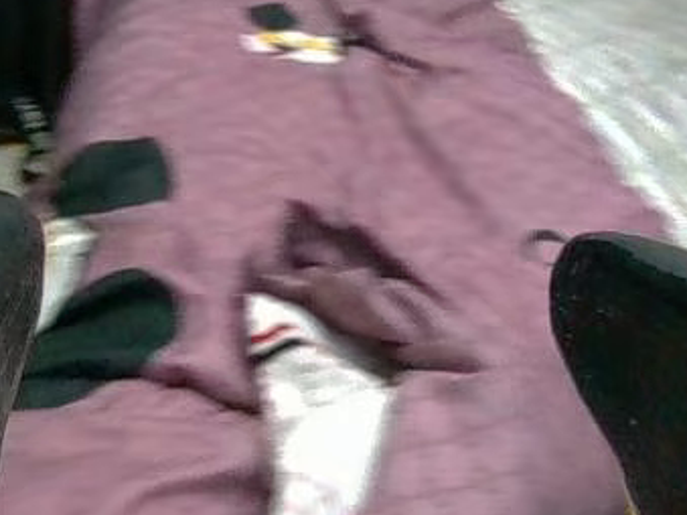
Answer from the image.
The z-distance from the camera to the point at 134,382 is 348 mm.
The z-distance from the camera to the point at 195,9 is 767 mm.
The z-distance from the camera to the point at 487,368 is 303 mm.
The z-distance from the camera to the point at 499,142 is 647 mm.
